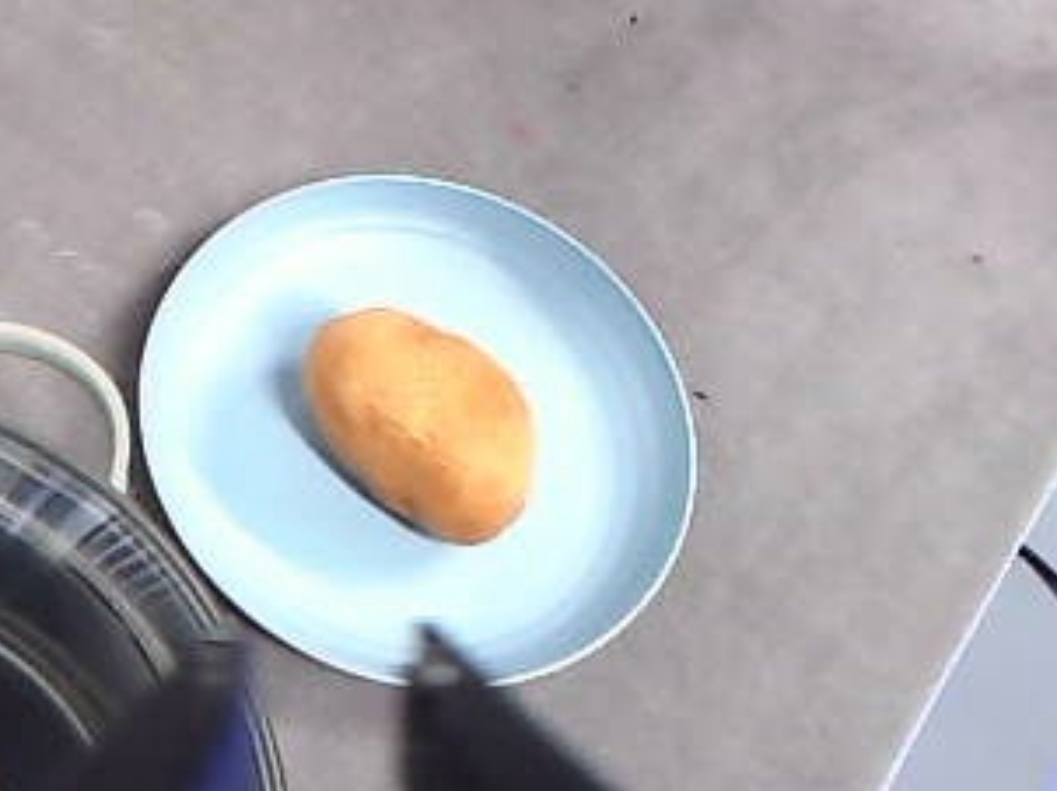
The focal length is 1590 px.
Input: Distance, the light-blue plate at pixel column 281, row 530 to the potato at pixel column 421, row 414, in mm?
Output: A string stretched from the light-blue plate at pixel column 281, row 530 to the potato at pixel column 421, row 414 would measure 64 mm.
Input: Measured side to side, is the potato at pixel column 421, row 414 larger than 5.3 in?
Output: no
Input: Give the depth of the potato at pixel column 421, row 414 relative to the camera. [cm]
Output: From where the picture was taken, the potato at pixel column 421, row 414 is about 52.3 cm away.
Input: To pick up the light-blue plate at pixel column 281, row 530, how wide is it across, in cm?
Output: The width of the light-blue plate at pixel column 281, row 530 is 19.7 cm.
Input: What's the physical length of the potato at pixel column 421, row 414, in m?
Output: In the real world, the longest dimension of the potato at pixel column 421, row 414 is about 0.092 m.
